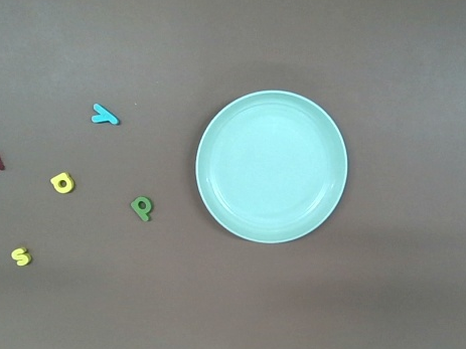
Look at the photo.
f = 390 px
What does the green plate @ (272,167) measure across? Around 0.199 m.
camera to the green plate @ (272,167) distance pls Around 0.528 m.
